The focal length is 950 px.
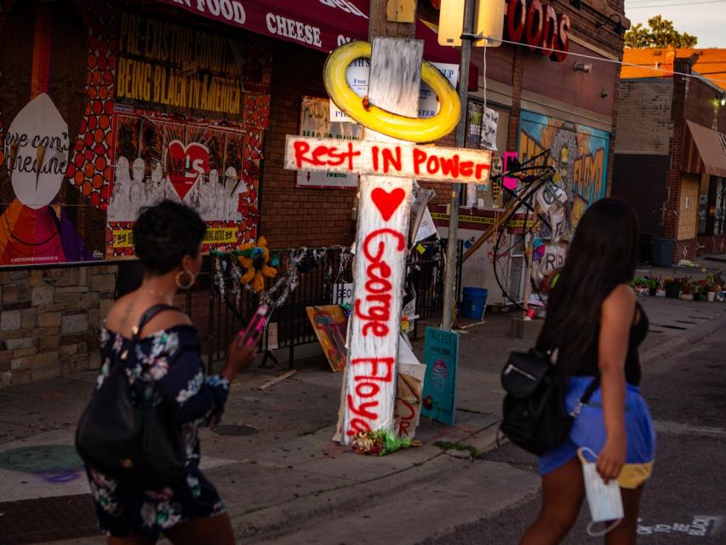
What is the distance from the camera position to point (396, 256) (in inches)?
280

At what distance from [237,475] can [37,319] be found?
311 cm

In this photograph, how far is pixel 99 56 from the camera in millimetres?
8869

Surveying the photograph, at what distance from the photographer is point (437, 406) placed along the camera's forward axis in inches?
323

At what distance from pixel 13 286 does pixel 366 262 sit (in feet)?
10.6

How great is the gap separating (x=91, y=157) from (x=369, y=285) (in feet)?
11.0

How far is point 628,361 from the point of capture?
3814 mm

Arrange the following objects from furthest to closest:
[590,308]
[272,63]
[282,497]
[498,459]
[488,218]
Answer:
[488,218] > [272,63] > [498,459] > [282,497] > [590,308]

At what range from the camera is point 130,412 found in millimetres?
3046

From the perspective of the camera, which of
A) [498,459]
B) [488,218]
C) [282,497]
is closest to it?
[282,497]

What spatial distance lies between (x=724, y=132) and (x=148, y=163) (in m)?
30.5

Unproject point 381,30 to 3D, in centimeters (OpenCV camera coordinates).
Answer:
(15, -191, 753)

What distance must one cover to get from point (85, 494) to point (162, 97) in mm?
4988

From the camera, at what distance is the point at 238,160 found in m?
10.9

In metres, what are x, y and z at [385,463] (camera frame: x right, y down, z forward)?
(0.16, 1.38, 6.90)

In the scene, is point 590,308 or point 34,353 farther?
point 34,353

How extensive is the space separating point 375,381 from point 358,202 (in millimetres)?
1357

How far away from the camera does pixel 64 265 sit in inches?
343

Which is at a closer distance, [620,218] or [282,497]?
[620,218]

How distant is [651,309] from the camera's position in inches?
703

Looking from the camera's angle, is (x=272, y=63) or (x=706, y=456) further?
(x=272, y=63)

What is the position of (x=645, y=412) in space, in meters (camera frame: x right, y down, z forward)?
(1.13, 0.56, 3.81)

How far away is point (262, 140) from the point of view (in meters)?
11.2
